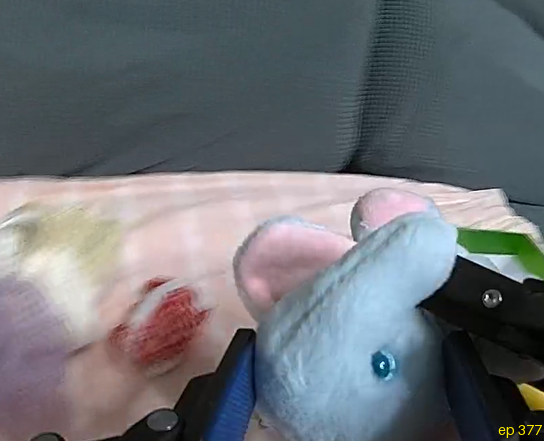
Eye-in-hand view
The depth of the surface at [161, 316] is 265mm.
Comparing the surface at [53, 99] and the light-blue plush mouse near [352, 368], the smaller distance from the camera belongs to the light-blue plush mouse near [352, 368].
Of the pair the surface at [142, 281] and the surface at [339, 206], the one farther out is the surface at [339, 206].
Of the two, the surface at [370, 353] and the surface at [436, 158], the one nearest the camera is the surface at [370, 353].
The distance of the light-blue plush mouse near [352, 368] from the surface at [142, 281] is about 255mm.
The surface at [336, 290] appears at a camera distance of 106mm.
